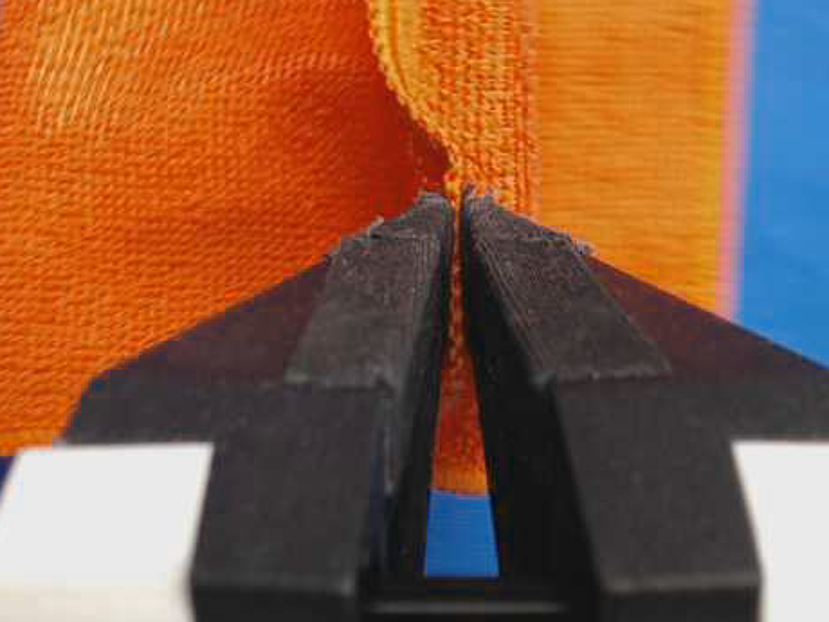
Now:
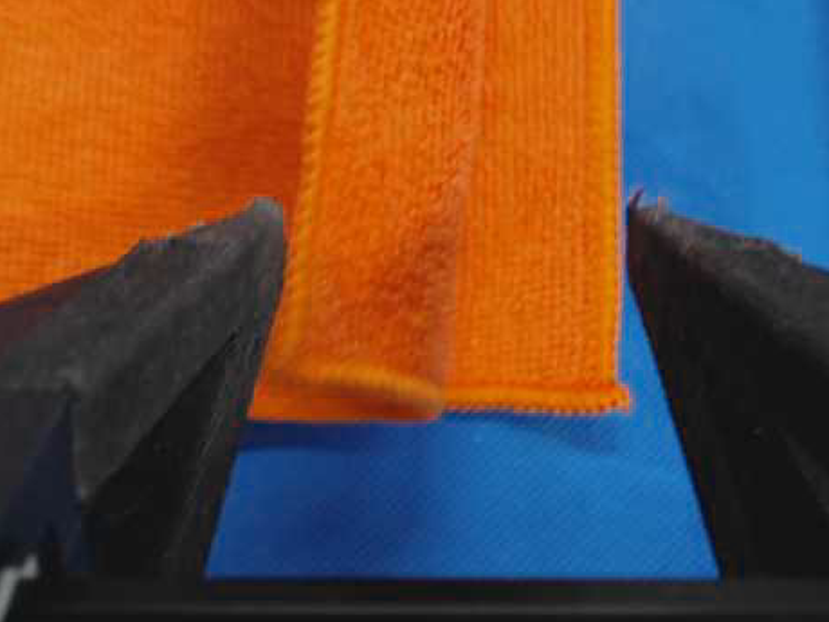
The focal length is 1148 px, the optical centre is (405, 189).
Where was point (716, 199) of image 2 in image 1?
[828, 285]
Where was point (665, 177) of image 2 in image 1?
[780, 261]
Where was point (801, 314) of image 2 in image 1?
on the gripper
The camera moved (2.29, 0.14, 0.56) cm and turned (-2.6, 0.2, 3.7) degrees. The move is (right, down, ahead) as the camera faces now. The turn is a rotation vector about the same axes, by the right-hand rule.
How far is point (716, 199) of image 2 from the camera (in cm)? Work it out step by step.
Same point in image 1: (828, 285)
Lens distortion: small
Corrected for the turn = (828, 285) rotated by (2.6, -0.2, -3.7) degrees = (826, 205)
Shift in x = 826 − 716 = 110 px
Pixels from centre = 826 − 405 = 421 px
Depth = (focal length × move right − pixels from centre × move ahead) ÷ shift = (1148 × 2.29 − 421 × 0.56) ÷ 110 = (2628.92 − 235.76) ÷ 110 = 2393.16 ÷ 110 = 21.8 cm
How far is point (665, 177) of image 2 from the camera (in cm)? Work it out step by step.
Same point in image 1: (780, 261)
Lens distortion: small
Corrected for the turn = (780, 261) rotated by (2.6, -0.2, -3.7) degrees = (777, 185)
Shift in x = 777 − 665 = 112 px
Pixels from centre = 777 − 405 = 372 px
Depth = (focal length × move right − pixels from centre × move ahead) ÷ shift = (1148 × 2.29 − 372 × 0.56) ÷ 112 = (2628.92 − 208.32) ÷ 112 = 2420.6 ÷ 112 = 21.6 cm
